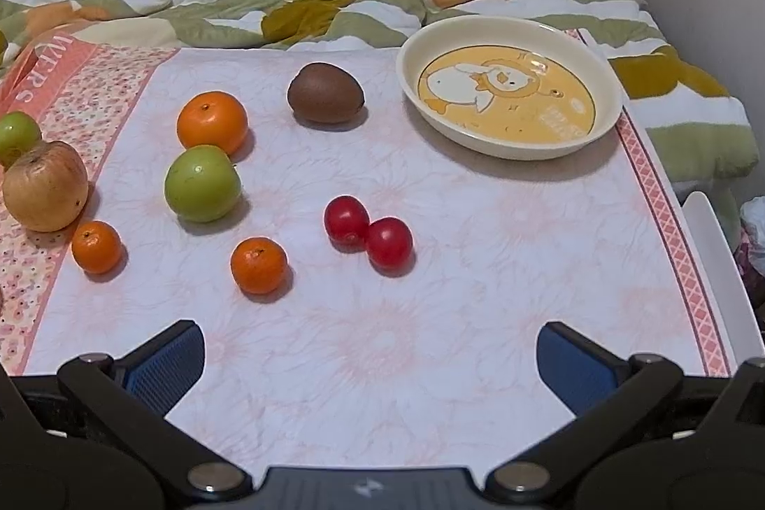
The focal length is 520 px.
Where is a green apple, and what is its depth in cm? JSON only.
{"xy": [203, 180], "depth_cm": 34.6}
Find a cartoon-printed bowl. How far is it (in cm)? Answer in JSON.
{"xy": [517, 89], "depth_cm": 46.3}
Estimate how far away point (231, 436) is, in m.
0.268
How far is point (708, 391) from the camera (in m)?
0.076
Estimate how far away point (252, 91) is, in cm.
47.7
